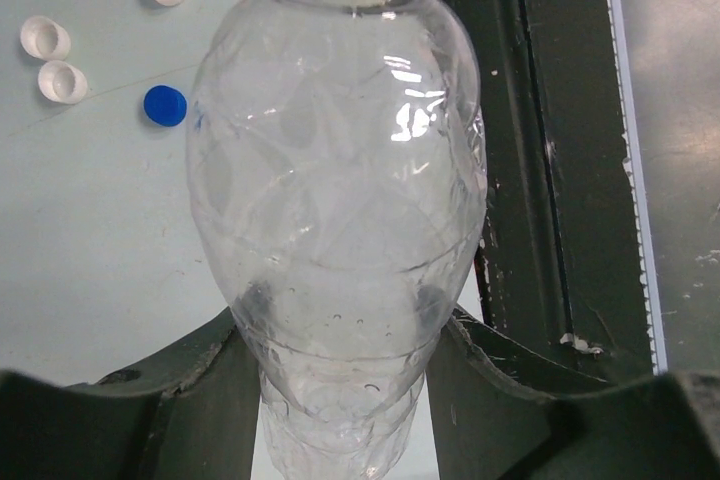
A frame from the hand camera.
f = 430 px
Question: Suppose the picture is mirrored left-to-right. Is the blue cap at (166, 105) then to the left or right of the white cap at (45, 39)?
Answer: Left.

Question: If the goal is to get the white cap at (45, 39) farther from the photo's vertical midline, should I tap its left or right side?
Answer: Right.

Question: If you cut the picture in two and binned the half with the blue cap at (166, 105), which half, left or right, did you bin?
Answer: Left.

